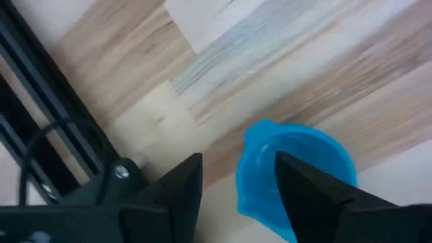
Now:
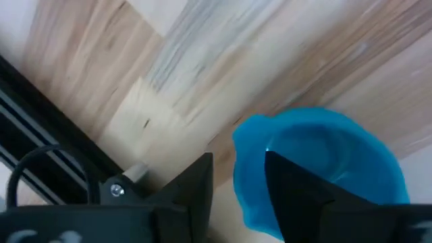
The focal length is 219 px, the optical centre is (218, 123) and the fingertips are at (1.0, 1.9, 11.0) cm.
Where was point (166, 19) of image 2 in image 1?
[203, 41]
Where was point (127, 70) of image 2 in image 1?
[157, 72]
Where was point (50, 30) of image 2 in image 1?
[97, 25]
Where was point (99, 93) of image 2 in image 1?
[123, 86]
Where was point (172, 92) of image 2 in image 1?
[191, 97]
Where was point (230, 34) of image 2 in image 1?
[250, 62]
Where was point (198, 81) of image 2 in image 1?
[216, 92]
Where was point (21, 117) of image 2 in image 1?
[41, 90]
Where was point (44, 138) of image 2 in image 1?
[57, 114]
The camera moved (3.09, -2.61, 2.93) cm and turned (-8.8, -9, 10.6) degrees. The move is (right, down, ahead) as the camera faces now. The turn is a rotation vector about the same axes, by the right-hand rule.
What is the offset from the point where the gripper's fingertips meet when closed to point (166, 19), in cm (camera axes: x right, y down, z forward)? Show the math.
Match in image 1: (203, 41)
Lens distortion: small
Without the rotation = (203, 41) rotated by (8.8, 9, -10.6) degrees = (218, 2)
Parallax in x = 218 - 166 = 52 px
Pixels from centre = 218 - 218 = 0 px
Depth = (focal length * move right - pixels from centre * move ahead) / parallax = (219 * 3.09 - 0 * 2.93) / 52 = (676.71 - 0) / 52 = 676.71 / 52 = 13.0 cm
Right of the camera = (x - centre x) * depth / focal length = (166 - 218) * 13.0 / 219 = -3.1 cm
Down from the camera = (y - centre y) * depth / focal length = (19 - 123) * 13.0 / 219 = -6.2 cm
From the fingertips = (right, down, depth) - fingertips = (-3.1, -6.2, 13.0) - (1.0, 1.9, 11.0) = (-4.1, -8.1, 2.0) cm
Between the fingers? no
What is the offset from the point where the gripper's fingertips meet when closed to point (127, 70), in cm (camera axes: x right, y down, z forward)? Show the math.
Match in image 1: (157, 72)
Lens distortion: small
Without the rotation = (157, 72) rotated by (8.8, 9, -10.6) degrees = (179, 47)
Parallax in x = 179 - 127 = 52 px
Pixels from centre = 179 - 218 = -39 px
Depth = (focal length * move right - pixels from centre * move ahead) / parallax = (219 * 3.09 - (-39) * 2.93) / 52 = (676.71 - (-114.27)) / 52 = 790.98 / 52 = 15.2 cm
Right of the camera = (x - centre x) * depth / focal length = (127 - 218) * 15.2 / 219 = -6.3 cm
Down from the camera = (y - centre y) * depth / focal length = (70 - 123) * 15.2 / 219 = -3.7 cm
From the fingertips = (right, down, depth) - fingertips = (-6.3, -3.7, 15.2) - (1.0, 1.9, 11.0) = (-7.3, -5.6, 4.2) cm
Between the fingers? no
